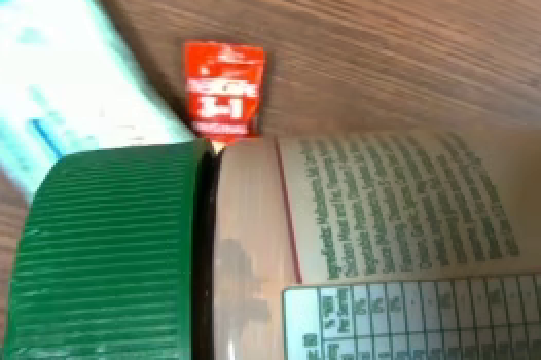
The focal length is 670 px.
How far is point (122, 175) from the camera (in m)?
0.087
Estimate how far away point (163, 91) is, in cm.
29.7
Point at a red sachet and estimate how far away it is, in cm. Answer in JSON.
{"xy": [223, 66], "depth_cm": 28.8}
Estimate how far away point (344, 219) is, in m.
0.079
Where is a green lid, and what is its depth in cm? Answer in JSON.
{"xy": [99, 332], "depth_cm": 7.3}
